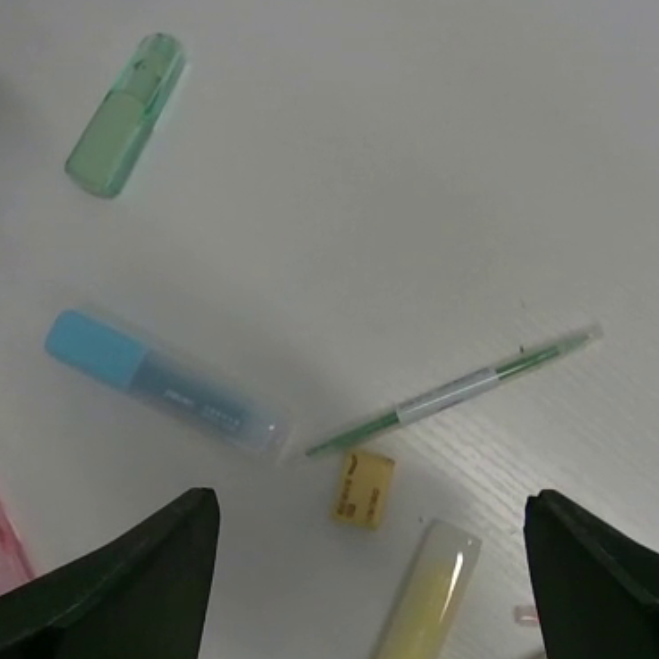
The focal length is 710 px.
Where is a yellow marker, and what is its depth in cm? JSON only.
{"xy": [424, 617], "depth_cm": 30.5}
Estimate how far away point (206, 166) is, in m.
0.34
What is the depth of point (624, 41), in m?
0.34
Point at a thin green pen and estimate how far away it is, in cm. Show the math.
Pixel: (474, 384)
Edge pixels: (306, 456), (600, 331)
Apparent size = sqrt((600 - 306)^2 + (456 - 331)^2) = 319 px
Physical size ≈ 14.6 cm
Distance = focal length * physical size / apparent size = 710 * 14.6 / 319 = 32.5 cm
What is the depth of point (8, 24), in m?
0.35
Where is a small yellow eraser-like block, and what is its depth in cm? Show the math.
Pixel: (367, 474)
Edge pixels: (355, 524), (371, 453)
Apparent size = sqrt((371 - 355)^2 + (524 - 453)^2) = 73 px
Physical size ≈ 3.2 cm
Distance = focal length * physical size / apparent size = 710 * 3.2 / 73 = 31.1 cm
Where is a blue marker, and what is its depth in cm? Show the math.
Pixel: (102, 350)
Edge pixels: (53, 328), (283, 439)
Apparent size = sqrt((283 - 53)^2 + (439 - 328)^2) = 255 px
Physical size ≈ 11.6 cm
Distance = focal length * physical size / apparent size = 710 * 11.6 / 255 = 32.3 cm
